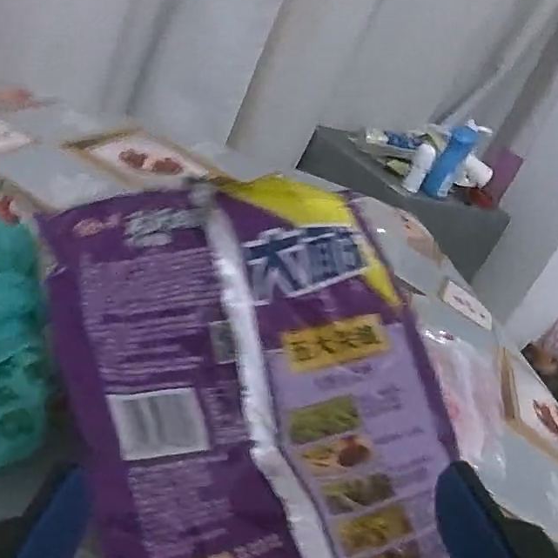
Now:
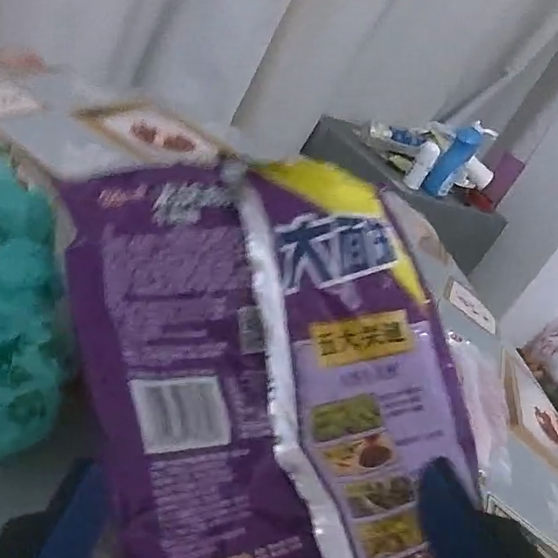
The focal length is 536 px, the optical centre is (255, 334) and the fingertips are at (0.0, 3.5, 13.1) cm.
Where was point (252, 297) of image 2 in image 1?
[222, 311]
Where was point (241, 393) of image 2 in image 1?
[217, 402]
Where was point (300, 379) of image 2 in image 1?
[275, 386]
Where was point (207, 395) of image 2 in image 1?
[183, 405]
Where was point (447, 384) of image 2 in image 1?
[425, 382]
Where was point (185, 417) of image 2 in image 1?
[162, 426]
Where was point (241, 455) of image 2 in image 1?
[219, 460]
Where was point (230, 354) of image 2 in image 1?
[204, 366]
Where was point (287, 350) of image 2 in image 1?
[260, 359]
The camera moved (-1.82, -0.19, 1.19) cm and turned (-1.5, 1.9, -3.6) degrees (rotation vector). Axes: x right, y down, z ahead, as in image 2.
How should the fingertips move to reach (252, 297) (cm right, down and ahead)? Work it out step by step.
Same point in image 1: (222, 311)
Lens distortion: small
Corrected for the turn = (222, 311) rotated by (1.5, -1.9, 3.6) degrees = (206, 294)
Shift in x = 206 - 252 = -46 px
Pixels from centre = 206 - 255 = -49 px
Depth = (focal length × move right - pixels from centre × move ahead) / shift = (536 × (-1.82) - (-49) × 1.19) / (-46) = (-975.52 - (-58.31)) / (-46) = -917.21 / (-46) = 19.9 cm
Right of the camera = (x - centre x) × depth / focal length = (252 - 255) × 19.9 / 536 = -0.1 cm
Down from the camera = (y - centre y) × depth / focal length = (297 - 334) × 19.9 / 536 = -1.4 cm
Offset = (right, down, depth) - fingertips = (-0.1, -1.4, 19.9) - (0.0, 3.5, 13.1) = (-0.1, -4.9, 6.8) cm
Between the fingers? no
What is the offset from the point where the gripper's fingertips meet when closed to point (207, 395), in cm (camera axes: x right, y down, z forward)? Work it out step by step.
Same point in image 1: (183, 405)
Lens distortion: small
Corrected for the turn = (183, 405) rotated by (1.5, -1.9, 3.6) degrees = (161, 386)
Shift in x = 161 - 207 = -46 px
Pixels from centre = 161 - 255 = -94 px
Depth = (focal length × move right - pixels from centre × move ahead) / shift = (536 × (-1.82) - (-94) × 1.19) / (-46) = (-975.52 - (-111.86)) / (-46) = -863.66 / (-46) = 18.8 cm
Right of the camera = (x - centre x) × depth / focal length = (207 - 255) × 18.8 / 536 = -1.7 cm
Down from the camera = (y - centre y) × depth / focal length = (395 - 334) × 18.8 / 536 = 2.1 cm
Offset = (right, down, depth) - fingertips = (-1.7, 2.1, 18.8) - (0.0, 3.5, 13.1) = (-1.7, -1.4, 5.7) cm
Between the fingers? no
